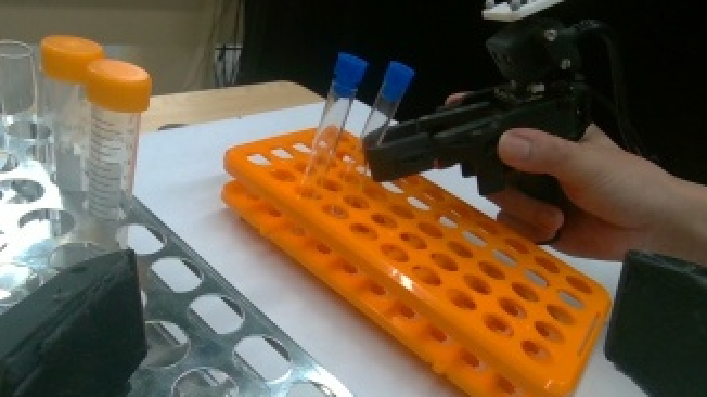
Name the side of the orange-capped tube at pixel x=120, y=83 where the blue-capped tube at pixel x=352, y=66 is, right or left. Return JSON.
=> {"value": "right"}
If you trim the photo inward from its right edge, which gets cut off first, the blue-capped tube at pixel x=352, y=66 or the orange-capped tube at pixel x=120, y=83? Return JSON.
=> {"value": "the blue-capped tube"}
If a point cloud filter discards everything nearer than a cutoff distance, which of the blue-capped tube at pixel x=352, y=66 or the orange-capped tube at pixel x=120, y=83 could survive while the other is cut? Return JSON.
=> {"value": "the blue-capped tube"}
